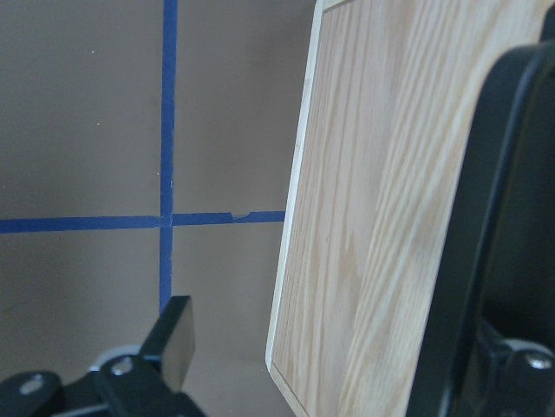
closer one (the spot at (250,283), the spot at (356,297)): spot at (356,297)
range the spot at (414,334) to the spot at (163,293) (cm): 21.0
the spot at (174,179) → the spot at (103,274) length (cm): 9.2
direct distance the spot at (124,61)–the spot at (250,283) (cm): 20.7
the spot at (174,179) z distance from camera (cm): 31.9
the spot at (163,293) or the spot at (414,334) nearer camera: spot at (414,334)
